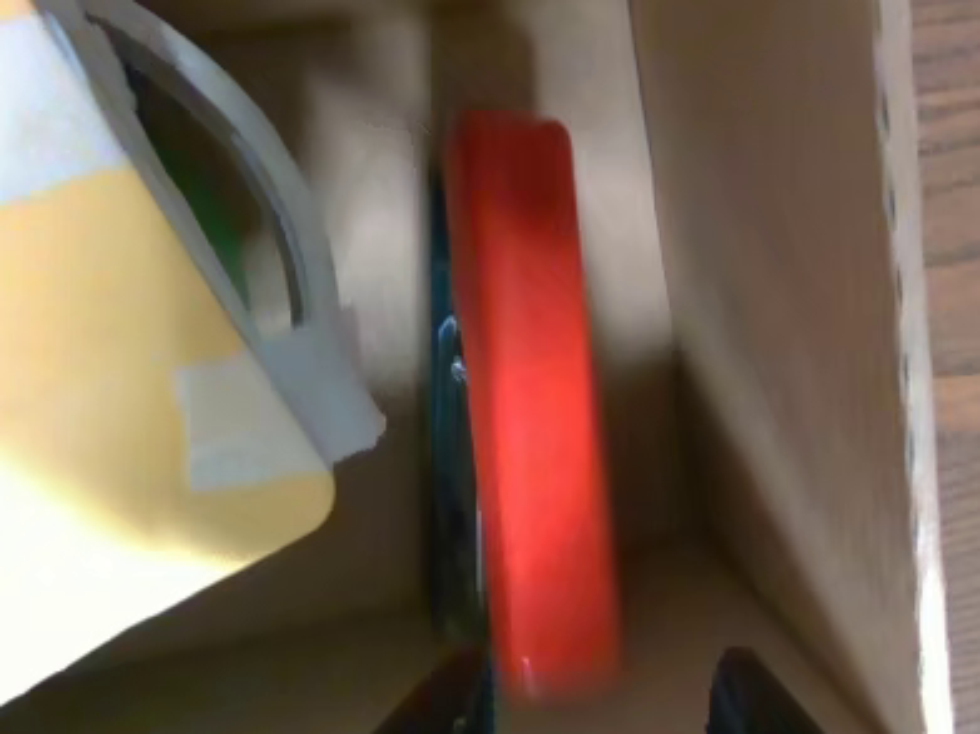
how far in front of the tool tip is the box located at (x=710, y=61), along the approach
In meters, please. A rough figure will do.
0.08 m
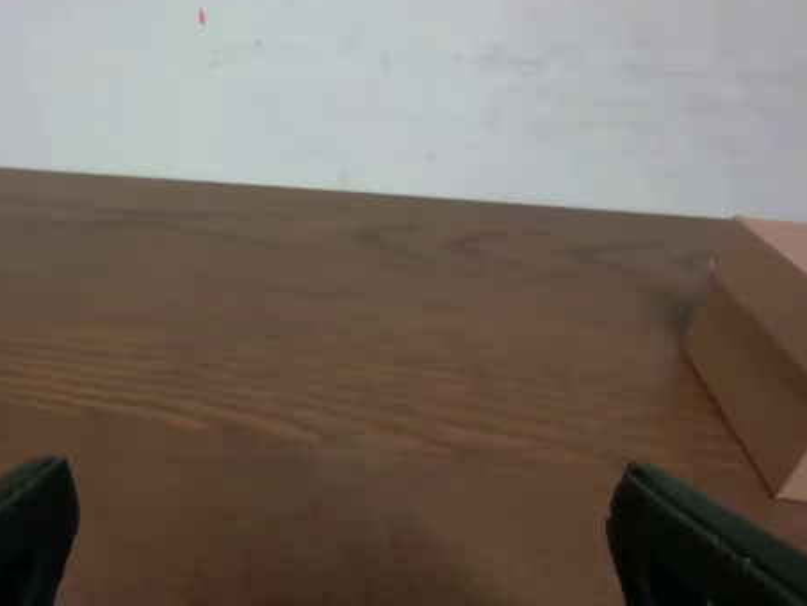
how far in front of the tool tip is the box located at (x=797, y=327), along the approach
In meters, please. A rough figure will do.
0.18 m
